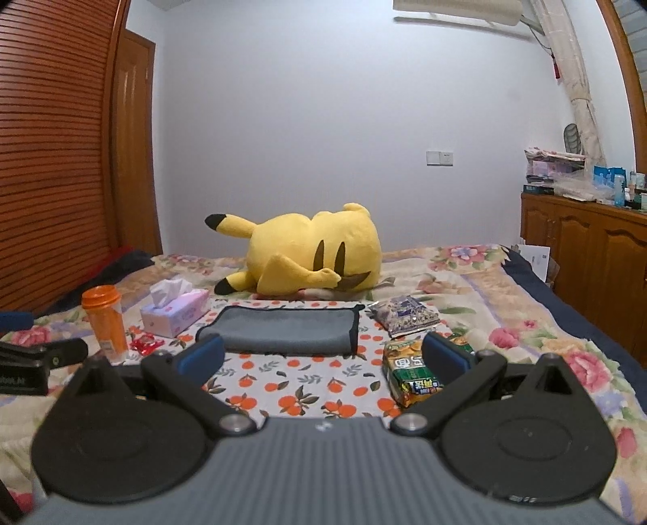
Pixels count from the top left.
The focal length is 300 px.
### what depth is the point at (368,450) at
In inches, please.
1.9 inches

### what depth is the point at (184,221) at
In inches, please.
78.1 inches

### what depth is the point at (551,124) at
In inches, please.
57.7 inches

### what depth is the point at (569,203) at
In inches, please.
44.1 inches

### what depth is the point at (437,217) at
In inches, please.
69.9 inches

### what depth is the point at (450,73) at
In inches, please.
59.7 inches

